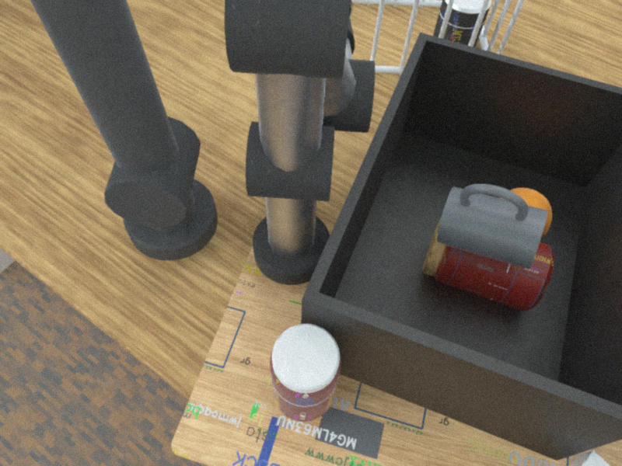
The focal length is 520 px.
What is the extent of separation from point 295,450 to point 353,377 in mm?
102

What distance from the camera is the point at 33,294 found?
137.6cm

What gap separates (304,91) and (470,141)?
1.425 feet

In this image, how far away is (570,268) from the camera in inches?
26.76

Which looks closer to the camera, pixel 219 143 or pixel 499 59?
pixel 499 59

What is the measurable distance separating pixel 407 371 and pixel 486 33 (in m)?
0.65

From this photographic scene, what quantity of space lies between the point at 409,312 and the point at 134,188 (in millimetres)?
354

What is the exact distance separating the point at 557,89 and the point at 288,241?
1.254 feet

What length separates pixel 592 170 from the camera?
720mm

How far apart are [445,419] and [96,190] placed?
21.41 inches

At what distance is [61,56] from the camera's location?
1.417ft

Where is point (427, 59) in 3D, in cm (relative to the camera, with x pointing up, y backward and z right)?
(22.7, -67.6, 15.2)

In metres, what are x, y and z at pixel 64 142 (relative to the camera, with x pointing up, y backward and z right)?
(0.135, -0.769, -0.365)

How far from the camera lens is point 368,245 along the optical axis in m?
0.69

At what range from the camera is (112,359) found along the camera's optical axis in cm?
129.2

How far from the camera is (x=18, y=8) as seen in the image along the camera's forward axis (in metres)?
0.93

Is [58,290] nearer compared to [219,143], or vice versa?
[58,290]

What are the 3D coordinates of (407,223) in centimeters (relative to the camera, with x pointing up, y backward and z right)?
(1.3, -70.9, 13.1)

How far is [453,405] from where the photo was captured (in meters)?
0.54

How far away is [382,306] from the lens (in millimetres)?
644

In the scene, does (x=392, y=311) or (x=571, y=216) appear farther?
(x=571, y=216)
